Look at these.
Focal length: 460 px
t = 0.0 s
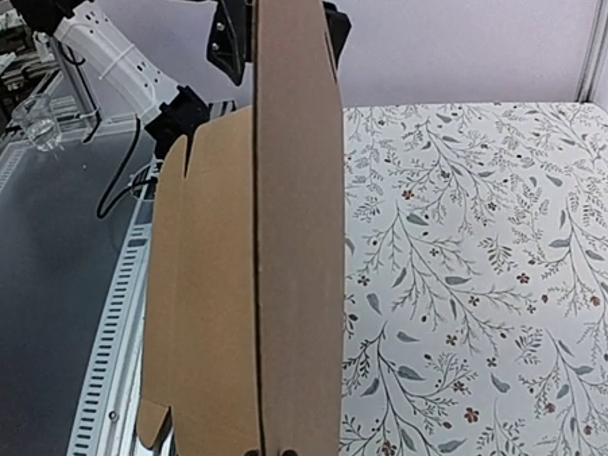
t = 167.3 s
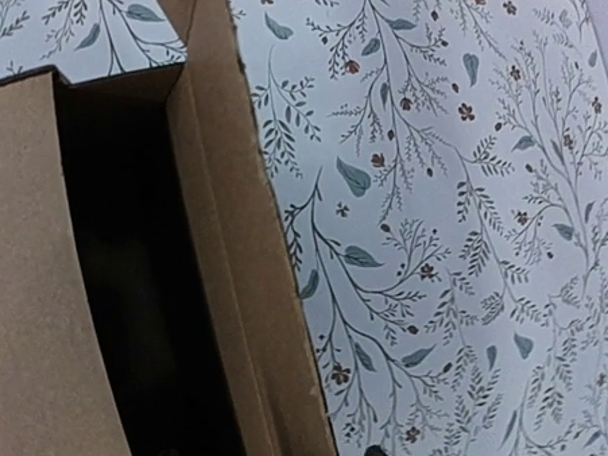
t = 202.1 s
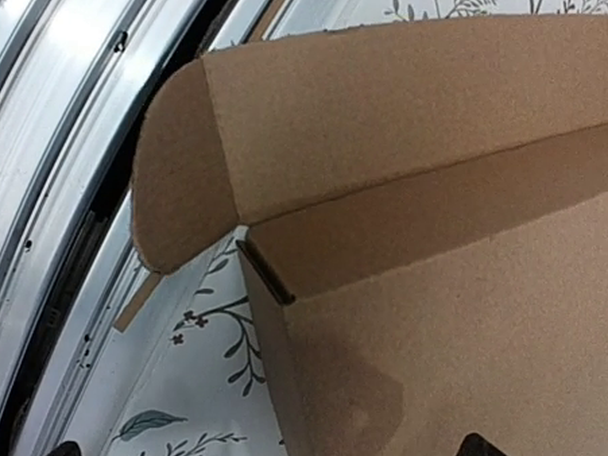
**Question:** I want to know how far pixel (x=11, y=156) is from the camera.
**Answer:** 0.127 m

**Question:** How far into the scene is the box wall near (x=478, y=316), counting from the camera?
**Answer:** 0.113 m

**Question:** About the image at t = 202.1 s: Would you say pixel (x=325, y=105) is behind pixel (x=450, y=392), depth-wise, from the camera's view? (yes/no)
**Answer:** Yes

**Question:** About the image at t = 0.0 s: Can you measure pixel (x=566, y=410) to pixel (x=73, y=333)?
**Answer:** 0.615 m

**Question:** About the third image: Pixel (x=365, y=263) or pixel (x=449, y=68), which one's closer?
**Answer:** Pixel (x=365, y=263)

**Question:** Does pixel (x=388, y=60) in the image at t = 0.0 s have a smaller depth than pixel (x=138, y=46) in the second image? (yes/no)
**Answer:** No

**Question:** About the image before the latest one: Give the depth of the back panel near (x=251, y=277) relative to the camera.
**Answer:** 0.122 m

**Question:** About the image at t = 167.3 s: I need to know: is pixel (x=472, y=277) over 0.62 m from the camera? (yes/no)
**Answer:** No

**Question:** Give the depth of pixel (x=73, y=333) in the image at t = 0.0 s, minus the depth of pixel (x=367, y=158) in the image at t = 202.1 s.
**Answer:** 0.393 m

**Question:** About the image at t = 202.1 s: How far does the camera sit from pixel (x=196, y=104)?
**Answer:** 0.133 m

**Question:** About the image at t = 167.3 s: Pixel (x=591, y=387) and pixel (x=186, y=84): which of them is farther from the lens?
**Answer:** Pixel (x=591, y=387)

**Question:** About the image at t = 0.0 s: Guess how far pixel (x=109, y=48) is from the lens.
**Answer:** 0.546 m

